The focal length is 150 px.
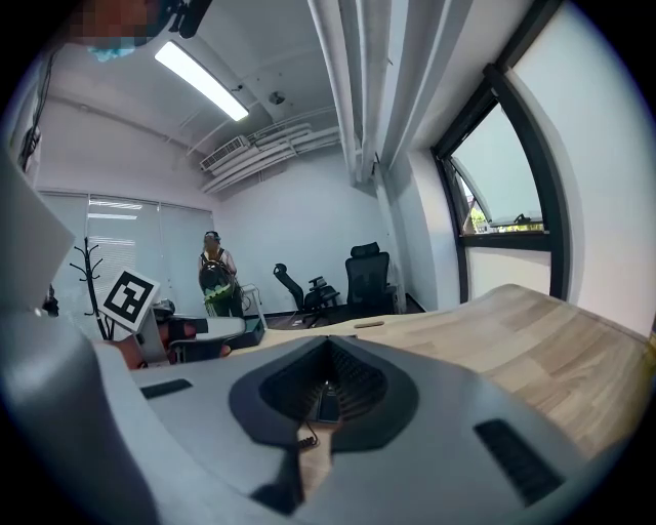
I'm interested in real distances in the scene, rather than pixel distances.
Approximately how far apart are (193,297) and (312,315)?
1.921 meters

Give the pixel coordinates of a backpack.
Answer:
(215, 274)

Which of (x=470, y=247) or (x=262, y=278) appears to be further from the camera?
(x=262, y=278)

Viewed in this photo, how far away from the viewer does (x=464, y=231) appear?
1028 millimetres

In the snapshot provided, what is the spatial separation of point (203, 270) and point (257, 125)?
2.372 metres

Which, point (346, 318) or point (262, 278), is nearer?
point (346, 318)

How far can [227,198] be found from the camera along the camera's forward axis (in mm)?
2674

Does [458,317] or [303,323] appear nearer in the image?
[458,317]

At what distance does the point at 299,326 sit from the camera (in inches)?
82.17

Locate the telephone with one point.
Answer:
(320,403)

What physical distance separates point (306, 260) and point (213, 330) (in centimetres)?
232.1

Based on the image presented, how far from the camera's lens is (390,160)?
1.637m

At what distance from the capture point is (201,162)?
182.9 cm

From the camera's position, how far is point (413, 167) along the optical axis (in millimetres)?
1122

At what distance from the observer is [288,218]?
2.463 meters

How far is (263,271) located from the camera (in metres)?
2.614

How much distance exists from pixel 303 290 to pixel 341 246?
0.952 meters

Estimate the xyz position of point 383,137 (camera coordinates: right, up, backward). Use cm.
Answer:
(54.6, 117.2, -120.6)

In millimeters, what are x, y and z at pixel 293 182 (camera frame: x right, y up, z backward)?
(-555, 1311, -2403)
